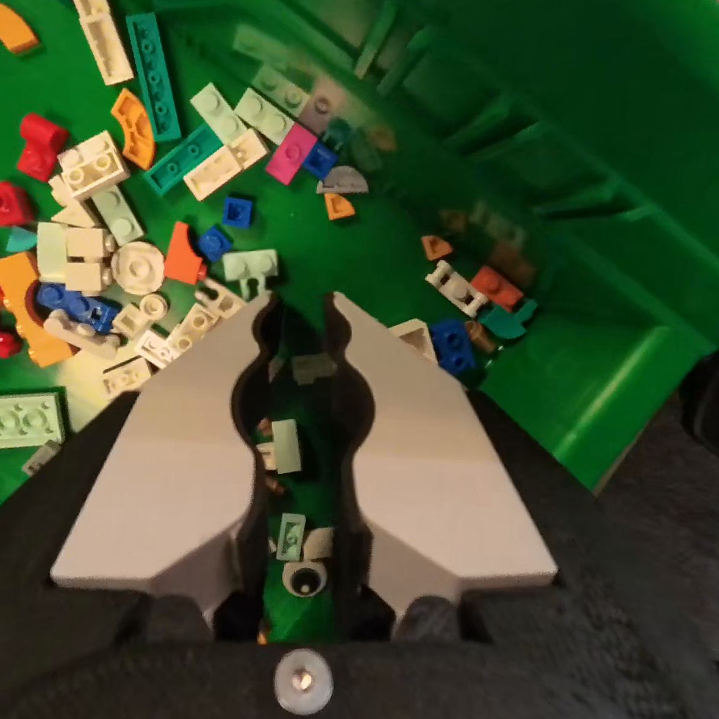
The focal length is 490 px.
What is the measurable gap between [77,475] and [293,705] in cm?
4.8

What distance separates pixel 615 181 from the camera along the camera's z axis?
0.283 ft

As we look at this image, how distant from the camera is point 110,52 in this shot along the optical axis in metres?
0.125

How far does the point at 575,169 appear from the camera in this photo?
89mm

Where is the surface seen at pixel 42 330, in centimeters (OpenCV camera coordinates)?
(-9.2, -0.9, 13.3)

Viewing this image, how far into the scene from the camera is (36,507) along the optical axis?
2.68 inches

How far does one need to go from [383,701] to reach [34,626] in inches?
1.62

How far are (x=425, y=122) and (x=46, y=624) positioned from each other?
0.105 metres

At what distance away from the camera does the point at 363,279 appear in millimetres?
156

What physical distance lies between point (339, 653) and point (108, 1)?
163 mm

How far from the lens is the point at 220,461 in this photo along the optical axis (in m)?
0.079

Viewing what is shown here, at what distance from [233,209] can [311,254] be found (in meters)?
0.027

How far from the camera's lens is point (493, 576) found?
6.7cm

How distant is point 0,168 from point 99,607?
13.2cm

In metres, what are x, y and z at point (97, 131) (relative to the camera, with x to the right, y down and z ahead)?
(-0.076, -0.066, 0.132)

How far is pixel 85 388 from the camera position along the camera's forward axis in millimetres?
147

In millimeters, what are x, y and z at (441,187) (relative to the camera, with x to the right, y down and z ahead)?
(19, -44, 125)

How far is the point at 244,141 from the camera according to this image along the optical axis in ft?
0.445
